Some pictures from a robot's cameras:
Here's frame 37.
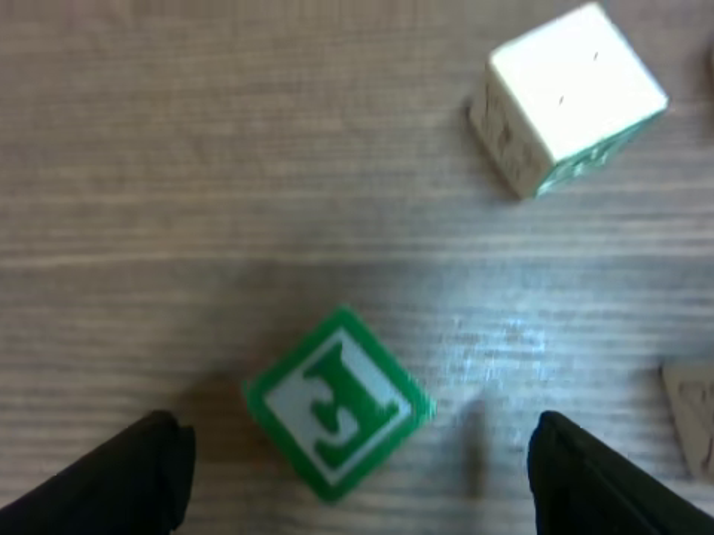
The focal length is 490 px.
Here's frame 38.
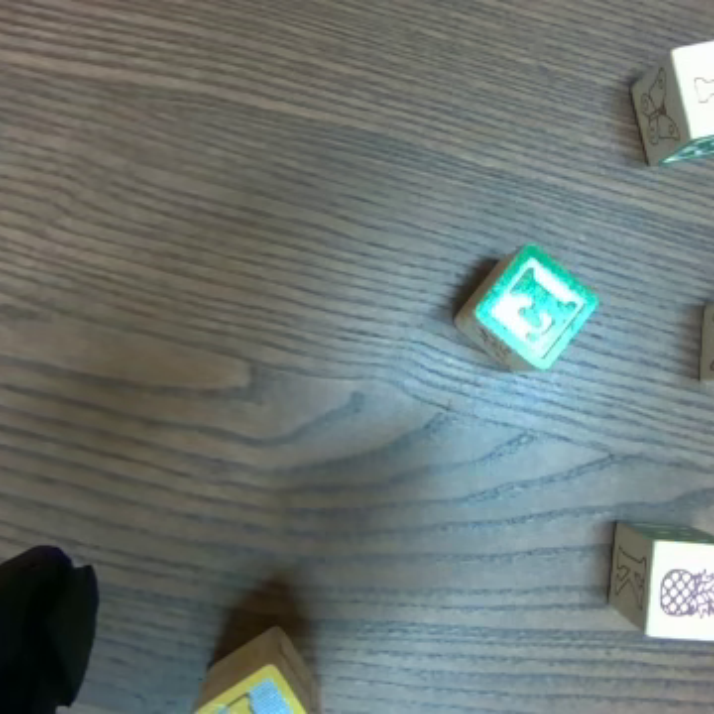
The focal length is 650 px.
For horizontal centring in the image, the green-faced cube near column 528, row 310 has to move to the left.
